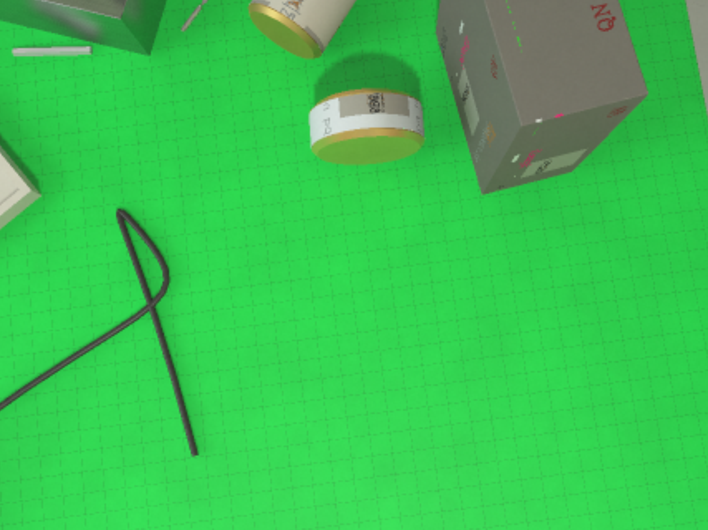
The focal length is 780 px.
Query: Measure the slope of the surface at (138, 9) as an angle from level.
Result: Approx. 90°
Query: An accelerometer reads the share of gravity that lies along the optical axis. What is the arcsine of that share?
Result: Approx. 83°
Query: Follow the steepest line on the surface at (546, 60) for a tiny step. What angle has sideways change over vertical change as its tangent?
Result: Approx. 90°
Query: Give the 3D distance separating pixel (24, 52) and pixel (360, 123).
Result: Approx. 29.9 centimeters
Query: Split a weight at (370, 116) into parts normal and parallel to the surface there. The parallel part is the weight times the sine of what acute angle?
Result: Approx. 5°
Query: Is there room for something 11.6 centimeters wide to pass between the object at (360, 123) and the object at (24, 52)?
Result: Yep
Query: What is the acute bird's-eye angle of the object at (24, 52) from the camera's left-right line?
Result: Approx. 1°
